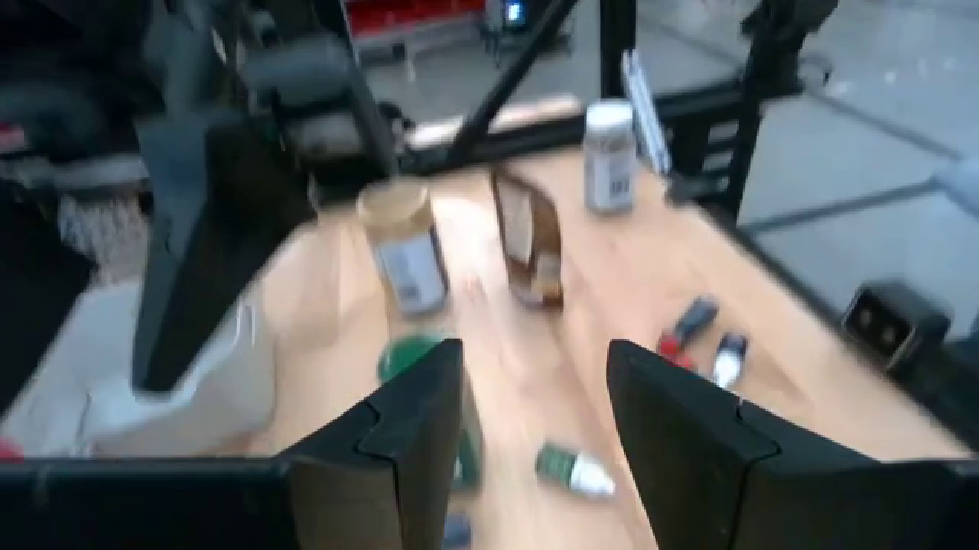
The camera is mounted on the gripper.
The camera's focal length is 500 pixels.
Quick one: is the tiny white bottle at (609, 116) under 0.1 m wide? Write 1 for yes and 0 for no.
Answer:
1
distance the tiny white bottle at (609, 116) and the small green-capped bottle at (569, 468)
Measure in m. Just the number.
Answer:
0.337
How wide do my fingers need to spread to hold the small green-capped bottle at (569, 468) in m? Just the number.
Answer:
0.022
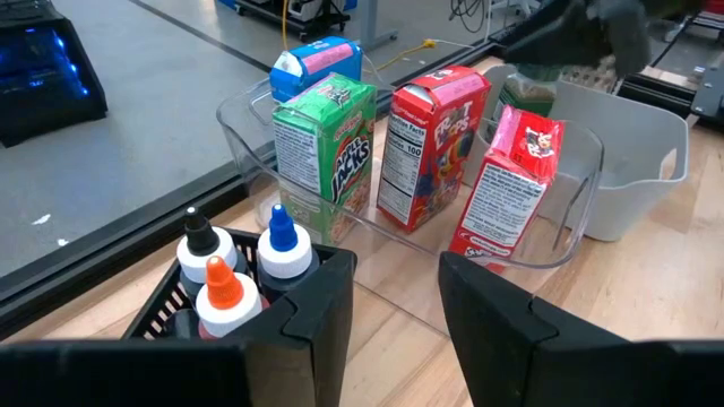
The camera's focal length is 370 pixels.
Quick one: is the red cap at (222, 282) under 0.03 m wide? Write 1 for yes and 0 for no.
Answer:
1
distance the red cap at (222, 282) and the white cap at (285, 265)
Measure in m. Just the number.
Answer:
0.037
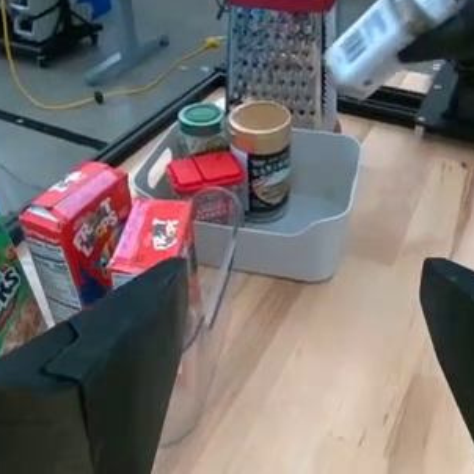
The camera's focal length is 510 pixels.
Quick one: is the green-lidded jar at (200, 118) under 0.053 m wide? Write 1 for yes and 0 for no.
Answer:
1
